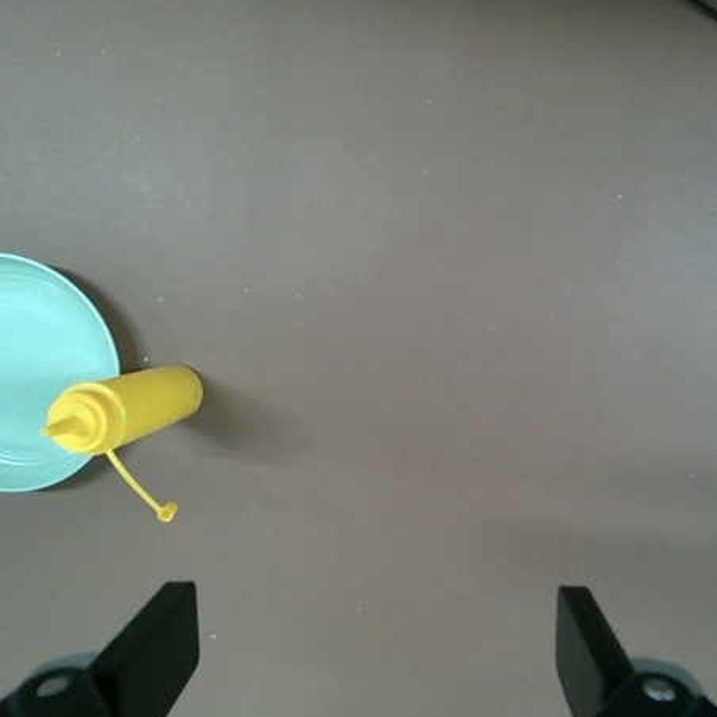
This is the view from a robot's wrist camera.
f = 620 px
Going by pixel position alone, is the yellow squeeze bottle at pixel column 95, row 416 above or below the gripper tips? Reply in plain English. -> In the picture, the yellow squeeze bottle at pixel column 95, row 416 is above the gripper tips.
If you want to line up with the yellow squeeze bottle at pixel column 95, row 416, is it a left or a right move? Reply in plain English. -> To line up with the yellow squeeze bottle at pixel column 95, row 416, the gripper must shift left.
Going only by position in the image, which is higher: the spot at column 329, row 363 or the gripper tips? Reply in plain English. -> In the image, the spot at column 329, row 363 appears higher than the gripper tips.
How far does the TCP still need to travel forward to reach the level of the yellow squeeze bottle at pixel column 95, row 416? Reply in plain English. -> The approach-axis offset between the TCP and the yellow squeeze bottle at pixel column 95, row 416 is 21 centimetres.
